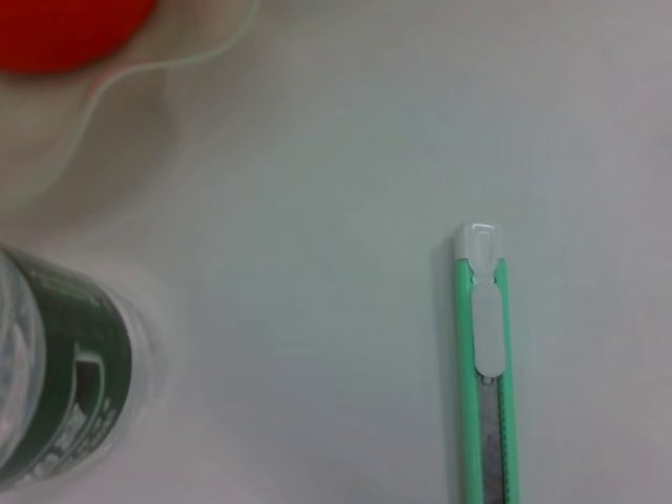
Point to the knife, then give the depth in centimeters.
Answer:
(484, 369), 19.1 centimeters

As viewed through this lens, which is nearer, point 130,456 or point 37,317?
point 37,317

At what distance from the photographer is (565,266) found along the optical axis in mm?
208

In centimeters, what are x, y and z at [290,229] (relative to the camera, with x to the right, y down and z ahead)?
(-1.3, -0.8, 21.3)

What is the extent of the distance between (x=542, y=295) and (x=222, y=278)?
104 millimetres

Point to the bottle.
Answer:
[63, 378]

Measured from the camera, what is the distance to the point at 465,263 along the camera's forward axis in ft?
0.660

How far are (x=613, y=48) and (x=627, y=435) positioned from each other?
12.9 centimetres

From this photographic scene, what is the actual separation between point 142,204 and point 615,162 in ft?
0.521

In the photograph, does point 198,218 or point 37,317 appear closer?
point 37,317

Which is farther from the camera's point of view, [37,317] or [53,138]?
[53,138]

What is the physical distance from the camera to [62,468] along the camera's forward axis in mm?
160

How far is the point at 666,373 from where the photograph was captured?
0.660ft

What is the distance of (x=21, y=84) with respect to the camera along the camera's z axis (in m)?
0.219

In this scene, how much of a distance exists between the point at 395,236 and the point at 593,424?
0.276 feet

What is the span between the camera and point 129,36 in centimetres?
21.4

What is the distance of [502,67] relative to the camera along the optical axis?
0.223m

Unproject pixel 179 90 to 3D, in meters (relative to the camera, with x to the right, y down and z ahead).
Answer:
(-0.052, -0.057, 0.224)

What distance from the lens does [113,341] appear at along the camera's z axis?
0.168m
